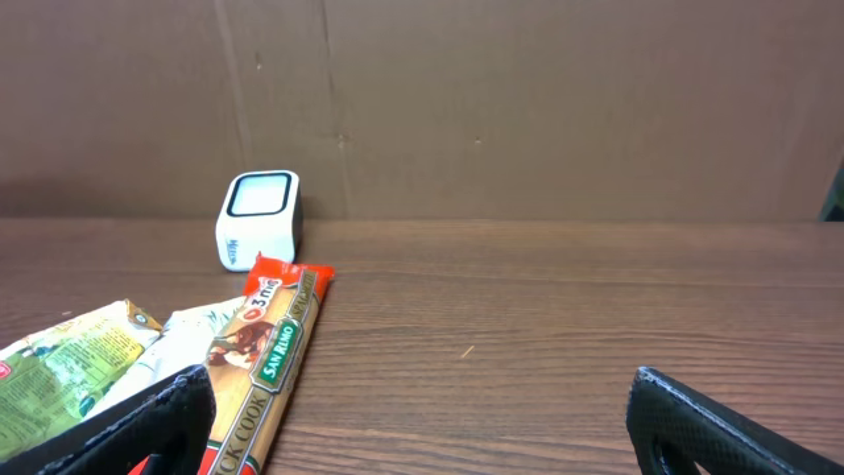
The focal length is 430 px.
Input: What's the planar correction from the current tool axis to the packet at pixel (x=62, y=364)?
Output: Left 24 cm, down 12 cm.
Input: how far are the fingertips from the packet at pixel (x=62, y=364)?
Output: 30 cm.
